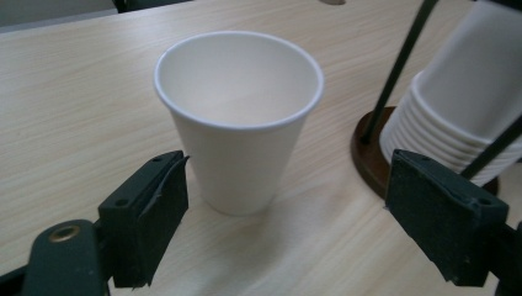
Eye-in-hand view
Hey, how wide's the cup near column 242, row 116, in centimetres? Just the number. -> 7.0
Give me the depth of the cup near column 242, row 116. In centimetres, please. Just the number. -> 17.0
